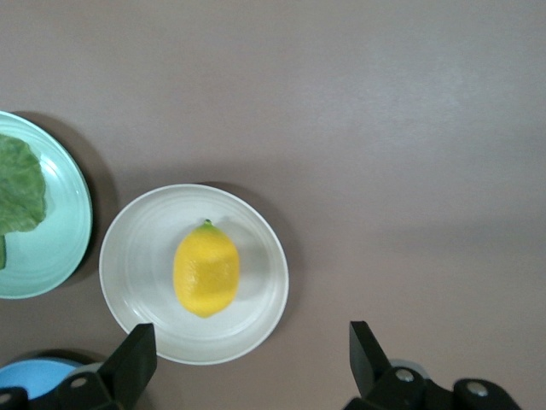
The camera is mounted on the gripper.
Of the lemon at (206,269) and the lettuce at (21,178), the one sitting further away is the lettuce.
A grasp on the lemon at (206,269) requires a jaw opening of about 7 cm.
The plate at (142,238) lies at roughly 35 cm from the camera.
